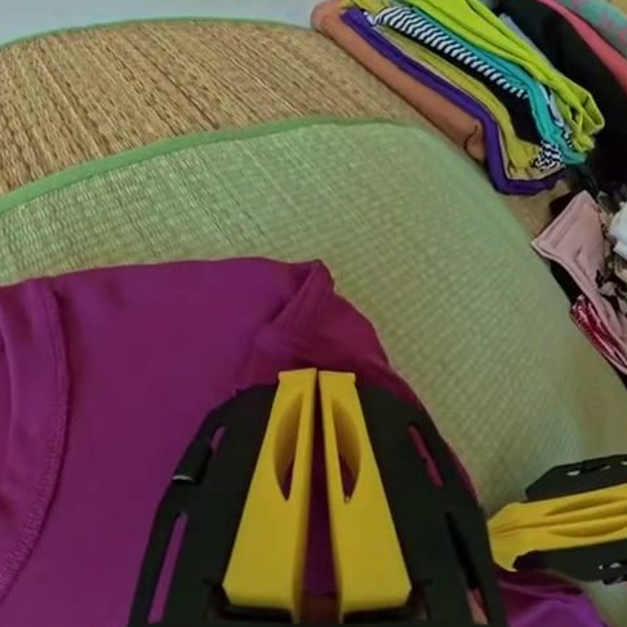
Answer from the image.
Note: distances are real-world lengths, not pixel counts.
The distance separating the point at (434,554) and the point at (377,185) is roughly 35.4 centimeters.
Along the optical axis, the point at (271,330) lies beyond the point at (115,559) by 8.4 centimeters.
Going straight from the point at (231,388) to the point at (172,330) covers 4.6 centimeters.
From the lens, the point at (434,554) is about 5.9 centimeters away.
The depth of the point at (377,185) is 36.2 centimeters.
